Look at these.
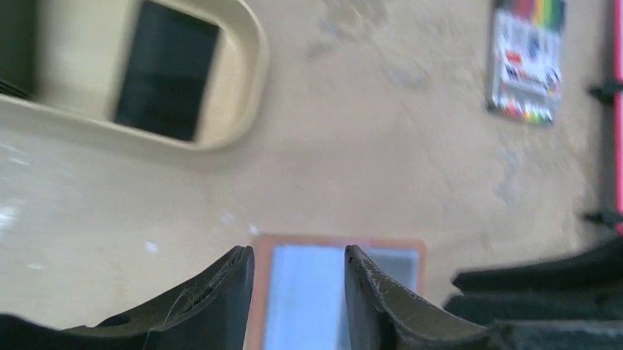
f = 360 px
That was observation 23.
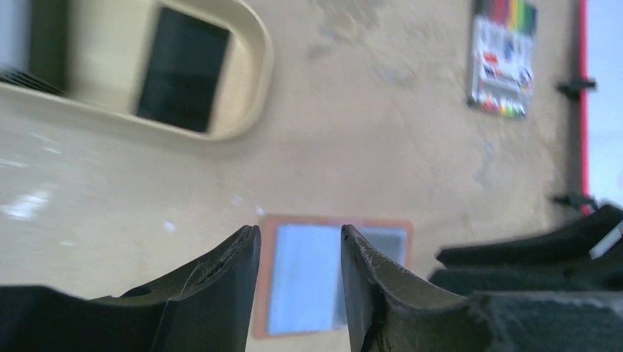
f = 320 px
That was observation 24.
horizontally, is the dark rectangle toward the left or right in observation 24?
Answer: left
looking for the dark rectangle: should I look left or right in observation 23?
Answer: left
